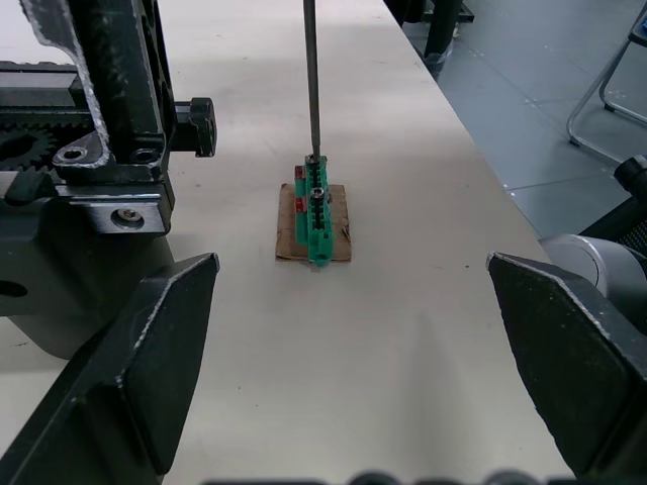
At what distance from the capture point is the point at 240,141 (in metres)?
0.192

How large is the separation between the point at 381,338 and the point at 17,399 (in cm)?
10.7

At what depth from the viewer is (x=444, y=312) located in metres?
0.137

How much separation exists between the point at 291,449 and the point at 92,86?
0.097m

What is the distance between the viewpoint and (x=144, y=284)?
7.8 centimetres

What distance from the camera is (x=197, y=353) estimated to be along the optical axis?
0.088 meters

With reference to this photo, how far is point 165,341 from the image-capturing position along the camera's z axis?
71 mm

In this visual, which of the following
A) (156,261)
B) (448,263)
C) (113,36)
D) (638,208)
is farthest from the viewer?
(638,208)

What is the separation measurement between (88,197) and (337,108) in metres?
0.160

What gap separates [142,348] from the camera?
6.2cm

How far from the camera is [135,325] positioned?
6.6 cm

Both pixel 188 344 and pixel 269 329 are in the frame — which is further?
pixel 269 329

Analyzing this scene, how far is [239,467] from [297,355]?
35 mm

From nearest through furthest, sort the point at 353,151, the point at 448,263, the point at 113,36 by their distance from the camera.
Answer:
the point at 113,36 → the point at 448,263 → the point at 353,151

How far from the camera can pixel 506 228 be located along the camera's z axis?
165mm

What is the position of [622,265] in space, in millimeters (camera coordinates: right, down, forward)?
(216, 19, 283)

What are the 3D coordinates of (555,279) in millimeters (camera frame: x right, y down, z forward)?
(45, 8, 77)

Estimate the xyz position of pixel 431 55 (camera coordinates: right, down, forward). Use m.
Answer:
(0.200, -0.340, 0.730)

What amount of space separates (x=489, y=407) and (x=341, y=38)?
0.247m

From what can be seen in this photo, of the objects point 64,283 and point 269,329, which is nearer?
point 64,283

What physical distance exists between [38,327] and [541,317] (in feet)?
0.403

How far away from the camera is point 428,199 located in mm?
174

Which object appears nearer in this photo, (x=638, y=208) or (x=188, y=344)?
(x=188, y=344)
